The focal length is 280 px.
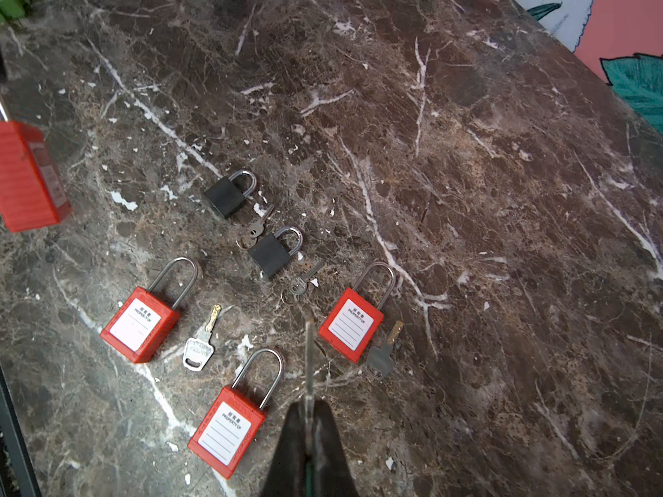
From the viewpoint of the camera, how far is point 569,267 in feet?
1.01

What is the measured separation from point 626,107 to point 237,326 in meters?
0.52

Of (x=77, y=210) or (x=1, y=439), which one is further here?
(x=77, y=210)

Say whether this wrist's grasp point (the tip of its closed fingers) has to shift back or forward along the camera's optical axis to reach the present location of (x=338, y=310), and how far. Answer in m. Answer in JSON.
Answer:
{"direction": "forward", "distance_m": 0.147}

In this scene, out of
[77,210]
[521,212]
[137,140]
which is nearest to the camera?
[77,210]

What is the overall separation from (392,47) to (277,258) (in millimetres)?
301

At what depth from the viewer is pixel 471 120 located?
35.0cm

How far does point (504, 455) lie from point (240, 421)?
218 mm

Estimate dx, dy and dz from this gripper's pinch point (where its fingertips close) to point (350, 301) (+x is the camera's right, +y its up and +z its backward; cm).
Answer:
(2.5, 1.0, -14.9)

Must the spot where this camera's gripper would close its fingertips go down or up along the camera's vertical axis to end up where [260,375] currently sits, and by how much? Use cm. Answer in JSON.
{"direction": "down", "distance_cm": 4.9}

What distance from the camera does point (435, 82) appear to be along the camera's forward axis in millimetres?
362

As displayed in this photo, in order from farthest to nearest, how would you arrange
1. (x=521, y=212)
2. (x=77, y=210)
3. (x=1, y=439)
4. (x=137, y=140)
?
(x=521, y=212)
(x=137, y=140)
(x=77, y=210)
(x=1, y=439)

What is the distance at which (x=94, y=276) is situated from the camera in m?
0.23

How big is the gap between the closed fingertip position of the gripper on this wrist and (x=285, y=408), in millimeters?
155

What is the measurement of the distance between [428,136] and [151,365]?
35.4 centimetres

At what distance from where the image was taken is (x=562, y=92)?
15.05 inches

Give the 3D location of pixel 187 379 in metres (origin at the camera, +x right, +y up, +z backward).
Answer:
(-0.121, -0.103, -0.222)

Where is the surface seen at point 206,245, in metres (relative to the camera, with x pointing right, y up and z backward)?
(-0.120, 0.002, -0.258)

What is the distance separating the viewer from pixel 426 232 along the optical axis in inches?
11.65

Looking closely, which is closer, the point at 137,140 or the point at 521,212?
the point at 137,140

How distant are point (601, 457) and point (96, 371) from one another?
428 millimetres

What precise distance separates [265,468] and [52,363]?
0.19 m

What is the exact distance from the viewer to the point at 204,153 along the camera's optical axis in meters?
0.29

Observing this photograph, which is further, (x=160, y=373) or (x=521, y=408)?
(x=521, y=408)

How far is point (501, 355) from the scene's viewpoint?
0.27m

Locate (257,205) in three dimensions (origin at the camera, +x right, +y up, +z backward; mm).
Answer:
(-76, 40, -279)

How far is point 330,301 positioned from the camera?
0.26m
